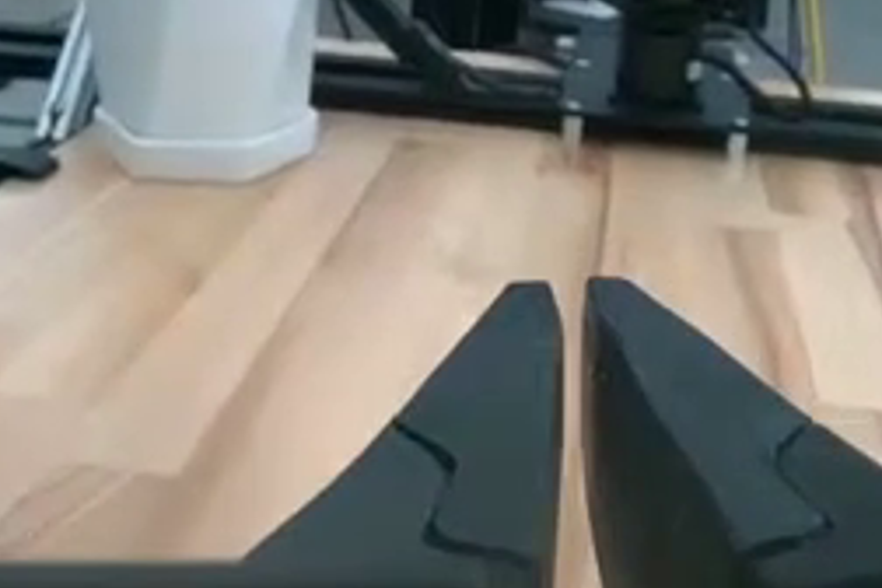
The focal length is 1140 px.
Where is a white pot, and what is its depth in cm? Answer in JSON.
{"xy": [201, 1], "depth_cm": 60.5}
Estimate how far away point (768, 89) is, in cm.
80.8
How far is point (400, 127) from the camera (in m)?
0.758
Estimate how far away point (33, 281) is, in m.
0.523
